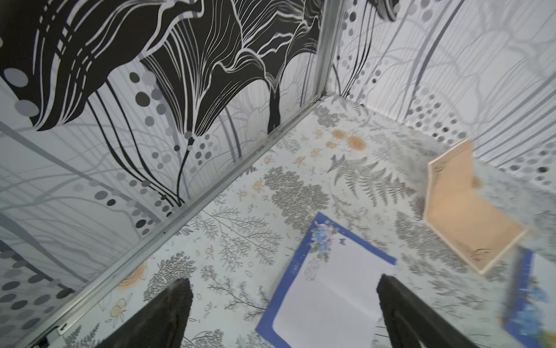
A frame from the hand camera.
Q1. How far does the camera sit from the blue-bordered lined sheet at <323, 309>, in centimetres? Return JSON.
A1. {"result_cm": 23.7}

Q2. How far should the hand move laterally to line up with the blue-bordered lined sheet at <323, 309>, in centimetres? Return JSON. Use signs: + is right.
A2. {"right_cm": 5.1}

